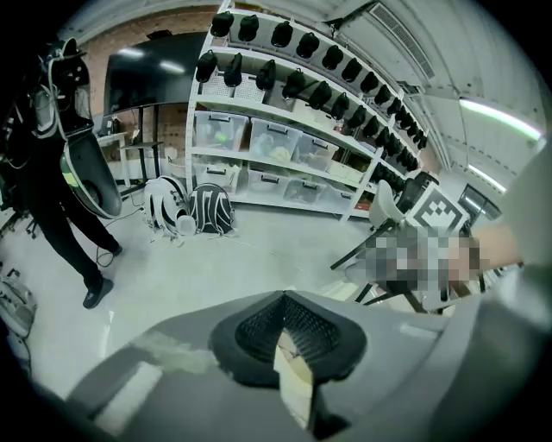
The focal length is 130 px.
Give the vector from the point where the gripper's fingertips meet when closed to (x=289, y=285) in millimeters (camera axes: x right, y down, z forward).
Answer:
(70, 375, 741)

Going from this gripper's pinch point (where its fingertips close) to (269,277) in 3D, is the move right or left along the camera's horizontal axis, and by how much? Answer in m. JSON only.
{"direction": "left", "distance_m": 0.068}

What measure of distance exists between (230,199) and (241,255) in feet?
2.063

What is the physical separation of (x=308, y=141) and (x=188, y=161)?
43.39 inches

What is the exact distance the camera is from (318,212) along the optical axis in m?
1.877

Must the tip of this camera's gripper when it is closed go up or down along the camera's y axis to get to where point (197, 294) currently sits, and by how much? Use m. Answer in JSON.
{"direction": "down", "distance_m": 0.364}

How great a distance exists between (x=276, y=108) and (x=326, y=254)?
137.2 centimetres

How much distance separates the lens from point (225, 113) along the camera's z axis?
0.785 meters

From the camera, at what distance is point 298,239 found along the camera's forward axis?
4.168 feet

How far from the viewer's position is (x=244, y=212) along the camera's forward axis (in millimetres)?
1411

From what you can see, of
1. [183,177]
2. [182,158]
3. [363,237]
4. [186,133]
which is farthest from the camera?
[363,237]

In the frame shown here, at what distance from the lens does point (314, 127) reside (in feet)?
3.307

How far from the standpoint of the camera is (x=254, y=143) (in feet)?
3.249

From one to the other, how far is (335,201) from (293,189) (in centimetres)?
60.4

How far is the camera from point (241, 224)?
1.249 metres

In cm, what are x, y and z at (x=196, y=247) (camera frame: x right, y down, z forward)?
(-62.7, 18.2, 89.2)

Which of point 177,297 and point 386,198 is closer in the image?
point 177,297

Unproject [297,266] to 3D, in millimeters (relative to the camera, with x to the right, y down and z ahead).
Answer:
(151, 342, 1004)

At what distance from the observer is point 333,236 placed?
4.797ft

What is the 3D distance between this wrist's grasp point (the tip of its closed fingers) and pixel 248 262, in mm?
873

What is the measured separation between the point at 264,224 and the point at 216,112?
108.1cm

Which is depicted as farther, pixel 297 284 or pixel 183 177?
pixel 183 177

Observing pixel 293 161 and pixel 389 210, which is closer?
pixel 389 210

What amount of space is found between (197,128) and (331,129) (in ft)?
3.967

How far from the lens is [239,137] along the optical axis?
3.133 feet

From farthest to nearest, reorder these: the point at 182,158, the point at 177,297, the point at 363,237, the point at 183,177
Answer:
the point at 363,237 > the point at 182,158 > the point at 183,177 > the point at 177,297

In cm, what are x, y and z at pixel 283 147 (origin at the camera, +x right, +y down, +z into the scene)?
(4.5, -67.6, 105.0)
